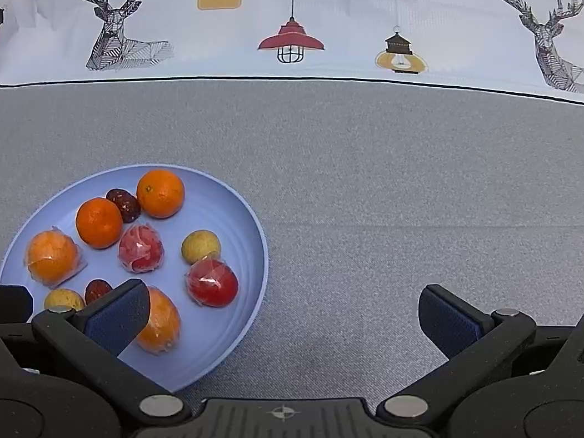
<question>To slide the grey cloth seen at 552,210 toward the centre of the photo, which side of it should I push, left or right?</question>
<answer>Right</answer>
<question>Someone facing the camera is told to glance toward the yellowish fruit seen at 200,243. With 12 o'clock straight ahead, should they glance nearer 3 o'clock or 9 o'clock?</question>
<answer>3 o'clock</answer>
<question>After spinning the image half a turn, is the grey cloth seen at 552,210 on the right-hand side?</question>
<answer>No</answer>
